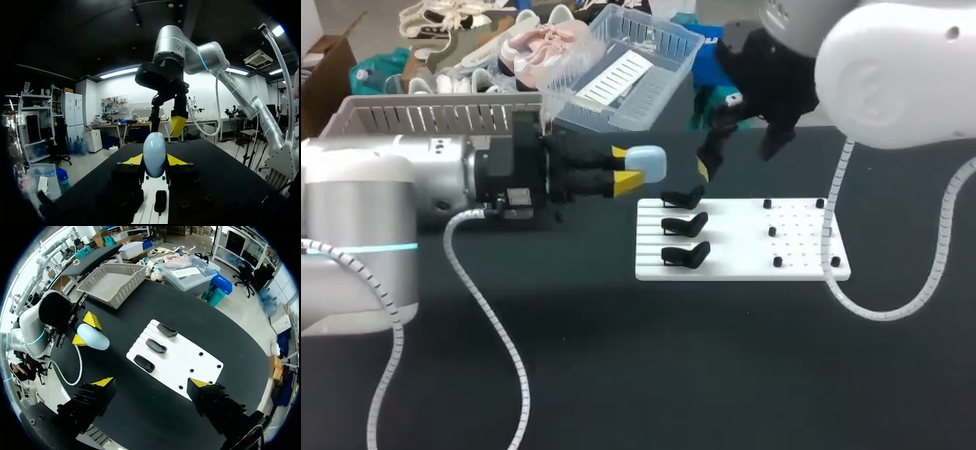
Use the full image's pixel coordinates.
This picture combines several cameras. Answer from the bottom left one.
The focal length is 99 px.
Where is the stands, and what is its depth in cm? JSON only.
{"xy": [156, 345], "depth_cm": 28.3}
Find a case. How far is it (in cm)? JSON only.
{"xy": [92, 337], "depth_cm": 11.4}
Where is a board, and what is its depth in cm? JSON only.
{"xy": [187, 366], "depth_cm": 28.2}
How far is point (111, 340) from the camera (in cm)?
34.6
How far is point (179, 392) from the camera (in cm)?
26.5
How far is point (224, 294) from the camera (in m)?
0.841
